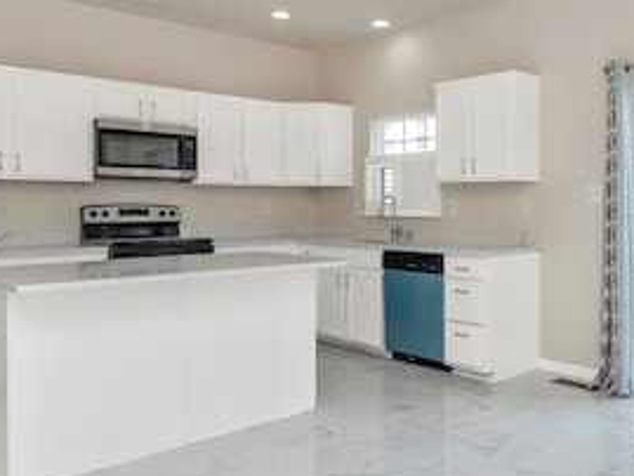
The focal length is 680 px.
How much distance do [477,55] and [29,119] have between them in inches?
132

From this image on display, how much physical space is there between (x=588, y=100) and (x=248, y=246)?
10.6 ft

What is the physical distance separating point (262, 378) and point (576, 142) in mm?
2640

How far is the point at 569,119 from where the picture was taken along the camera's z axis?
4600 mm

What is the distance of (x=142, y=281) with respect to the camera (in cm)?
322

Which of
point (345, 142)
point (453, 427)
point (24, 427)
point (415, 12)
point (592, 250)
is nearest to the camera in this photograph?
point (24, 427)

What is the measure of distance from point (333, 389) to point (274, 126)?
2.70 m

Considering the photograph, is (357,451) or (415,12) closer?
(357,451)

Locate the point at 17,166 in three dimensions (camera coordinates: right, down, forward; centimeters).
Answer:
(-203, -52, 512)

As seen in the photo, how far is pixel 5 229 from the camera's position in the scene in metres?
5.41

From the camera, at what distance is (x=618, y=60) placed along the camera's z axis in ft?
13.8

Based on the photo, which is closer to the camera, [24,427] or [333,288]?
[24,427]

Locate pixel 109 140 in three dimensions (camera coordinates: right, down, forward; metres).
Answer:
(-1.51, -0.75, 5.40)

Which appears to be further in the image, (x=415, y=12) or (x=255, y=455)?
(x=415, y=12)

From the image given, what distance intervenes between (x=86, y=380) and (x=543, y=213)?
10.4ft

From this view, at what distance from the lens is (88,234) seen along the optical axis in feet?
18.3

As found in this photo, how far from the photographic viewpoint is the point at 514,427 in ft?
12.2

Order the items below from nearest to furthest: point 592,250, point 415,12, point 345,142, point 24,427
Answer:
point 24,427 → point 592,250 → point 415,12 → point 345,142

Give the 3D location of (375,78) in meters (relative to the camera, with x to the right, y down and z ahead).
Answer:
(0.58, -1.50, 6.31)

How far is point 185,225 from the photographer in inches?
245

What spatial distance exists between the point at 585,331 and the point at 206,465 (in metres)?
2.69

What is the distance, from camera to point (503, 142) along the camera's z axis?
15.6ft

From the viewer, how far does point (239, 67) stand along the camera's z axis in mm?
6539
